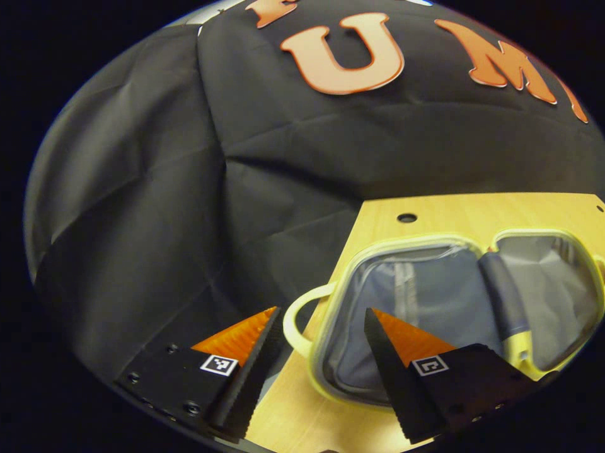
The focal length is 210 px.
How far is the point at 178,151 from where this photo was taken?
493mm

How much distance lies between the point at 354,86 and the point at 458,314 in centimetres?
58.2

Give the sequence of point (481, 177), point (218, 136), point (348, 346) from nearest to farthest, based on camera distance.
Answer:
1. point (348, 346)
2. point (481, 177)
3. point (218, 136)

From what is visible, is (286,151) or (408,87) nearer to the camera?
(408,87)

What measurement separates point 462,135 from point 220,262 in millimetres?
834

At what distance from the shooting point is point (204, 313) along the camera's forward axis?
1.653 ft

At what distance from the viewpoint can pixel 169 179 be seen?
0.474m

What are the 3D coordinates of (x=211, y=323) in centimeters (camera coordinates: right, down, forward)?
(-29.3, 33.8, 51.5)

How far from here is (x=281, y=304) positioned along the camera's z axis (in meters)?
0.759

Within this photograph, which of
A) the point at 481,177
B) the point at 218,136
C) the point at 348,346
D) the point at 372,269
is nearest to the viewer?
the point at 348,346

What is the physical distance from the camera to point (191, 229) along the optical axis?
1.691 feet

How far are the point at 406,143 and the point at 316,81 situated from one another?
1.028 ft

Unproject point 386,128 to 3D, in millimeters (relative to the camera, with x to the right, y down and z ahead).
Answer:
(216, -305, 449)

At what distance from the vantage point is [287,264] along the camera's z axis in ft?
2.481

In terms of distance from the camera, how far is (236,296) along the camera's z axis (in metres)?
0.615

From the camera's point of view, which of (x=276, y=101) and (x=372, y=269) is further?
(x=276, y=101)

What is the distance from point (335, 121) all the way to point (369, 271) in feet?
1.485

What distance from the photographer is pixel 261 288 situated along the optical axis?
700 mm

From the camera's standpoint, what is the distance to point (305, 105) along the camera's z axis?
469 mm

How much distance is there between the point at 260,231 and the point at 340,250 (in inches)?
12.19

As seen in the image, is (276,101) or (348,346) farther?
(276,101)

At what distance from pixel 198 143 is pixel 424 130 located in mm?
676

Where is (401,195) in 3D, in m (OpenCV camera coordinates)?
(0.311, -0.115, 0.579)
